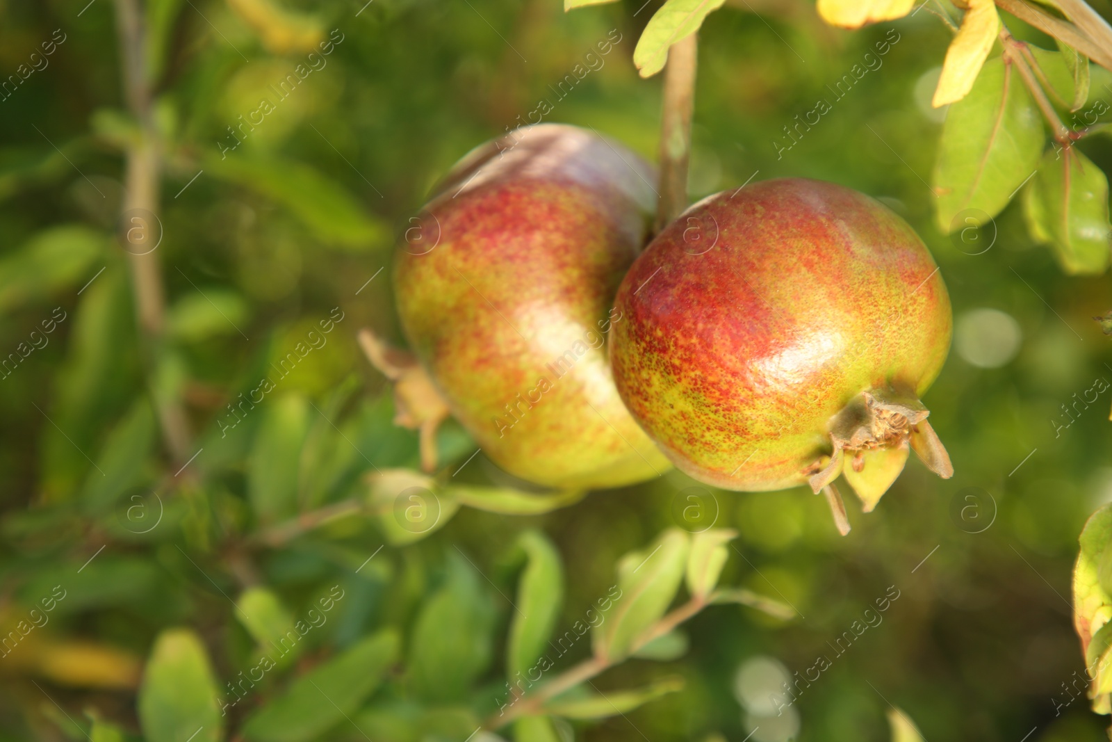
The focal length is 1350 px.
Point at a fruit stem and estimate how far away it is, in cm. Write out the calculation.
Location: (677, 129)
Edge pixels: (666, 224), (687, 35)
Apparent size = √((687 - 666)² + (224 - 35)²) = 190 px
Actual size ≈ 4.2 cm
Depth = focal length × actual size / apparent size = 1350 × 4.2 / 190 = 29.8 cm
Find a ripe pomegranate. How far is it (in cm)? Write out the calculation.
Location: (525, 308)
Edge pixels: (518, 475), (532, 128)
Apparent size = √((532 - 518)² + (475 - 128)²) = 347 px
Actual size ≈ 8.0 cm
Depth = focal length × actual size / apparent size = 1350 × 8.0 / 347 = 31.1 cm
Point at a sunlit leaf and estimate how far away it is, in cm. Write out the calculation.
Location: (987, 147)
Edge pixels: (948, 231), (1015, 71)
Apparent size = √((1015 - 948)² + (231 - 71)²) = 173 px
Actual size ≈ 3.6 cm
Depth = focal length × actual size / apparent size = 1350 × 3.6 / 173 = 28.1 cm
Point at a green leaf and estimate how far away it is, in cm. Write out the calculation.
Location: (305, 199)
Edge pixels: (209, 157), (389, 239)
Apparent size = √((389 - 209)² + (239 - 157)²) = 198 px
Actual size ≈ 5.9 cm
Depth = focal length × actual size / apparent size = 1350 × 5.9 / 198 = 40.2 cm
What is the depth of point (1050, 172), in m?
0.280
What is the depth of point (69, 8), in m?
0.500
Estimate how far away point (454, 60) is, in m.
0.551
